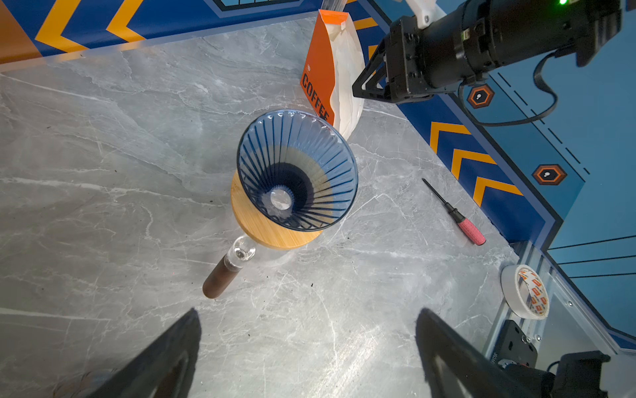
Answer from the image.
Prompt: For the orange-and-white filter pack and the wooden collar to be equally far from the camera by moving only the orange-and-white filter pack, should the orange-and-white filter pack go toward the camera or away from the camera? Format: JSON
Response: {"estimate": "toward the camera"}

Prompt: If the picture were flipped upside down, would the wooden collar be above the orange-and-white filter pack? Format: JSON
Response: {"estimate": "yes"}

